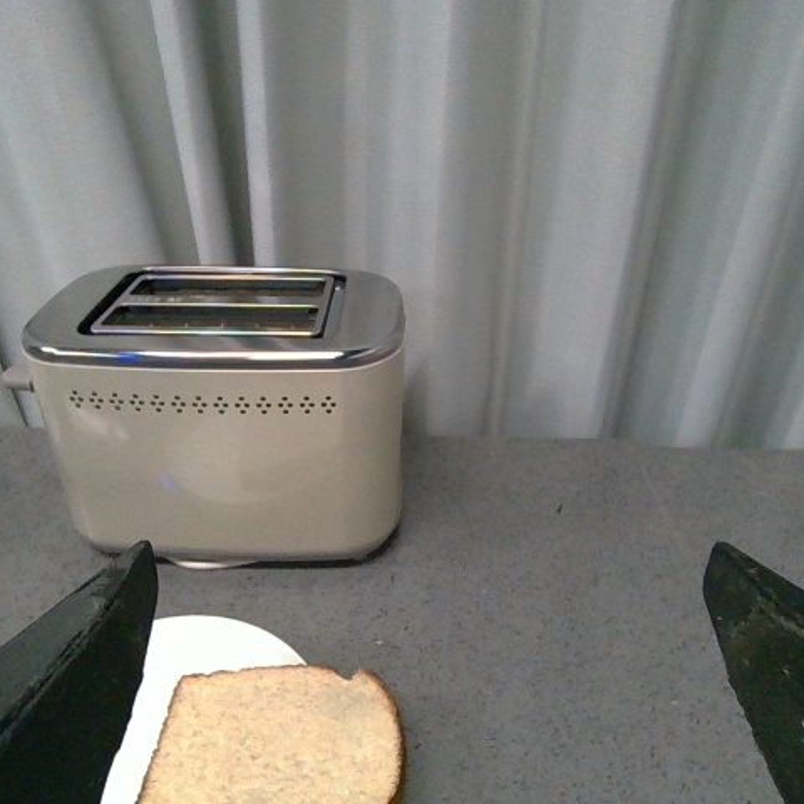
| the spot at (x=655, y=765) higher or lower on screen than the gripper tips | lower |
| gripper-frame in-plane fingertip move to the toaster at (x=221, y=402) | left 0.097 m; down 0.135 m |
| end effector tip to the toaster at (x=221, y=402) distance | 0.331 m |
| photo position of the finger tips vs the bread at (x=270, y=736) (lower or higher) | higher |
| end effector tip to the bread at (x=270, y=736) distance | 0.301 m |
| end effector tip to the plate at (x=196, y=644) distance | 0.370 m |
